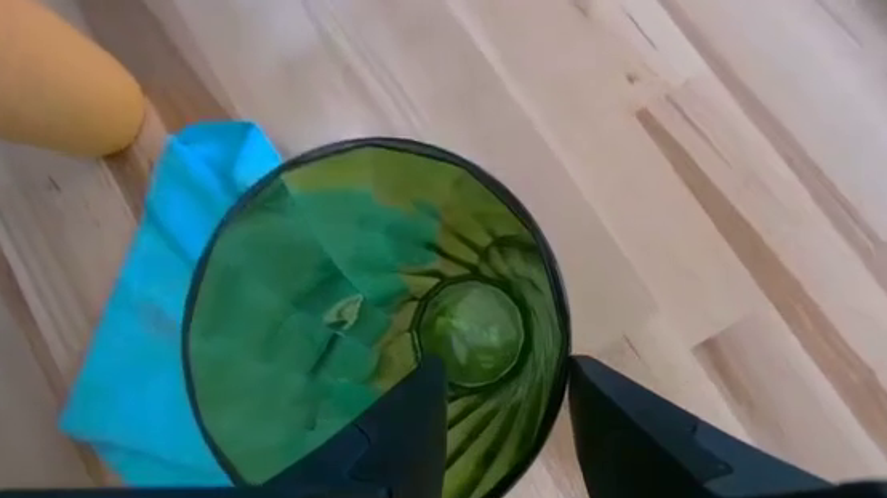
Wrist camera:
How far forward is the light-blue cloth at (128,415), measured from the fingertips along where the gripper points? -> about 14.5 centimeters
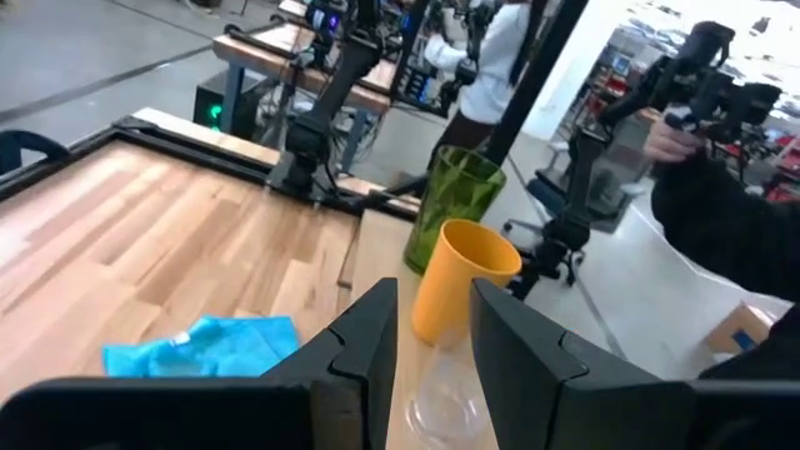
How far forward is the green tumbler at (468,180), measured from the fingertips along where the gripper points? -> about 36.8 centimeters
